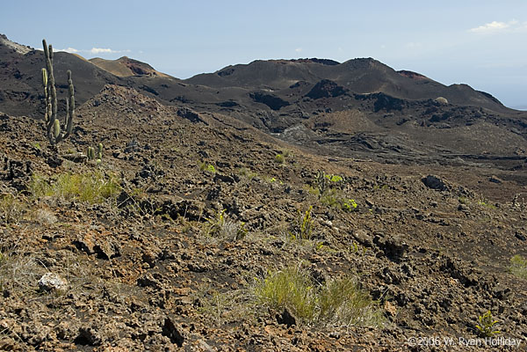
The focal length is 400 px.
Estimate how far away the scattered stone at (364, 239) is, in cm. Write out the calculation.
Endpoints: (353, 231), (372, 246)
Actual span ≈ 39.0 cm
Apparent span = √((372 - 353)² + (246 - 231)²) = 24 px
Depth = focal length · actual span / apparent span = 400 · 39.0 / 24 = 650.0 cm
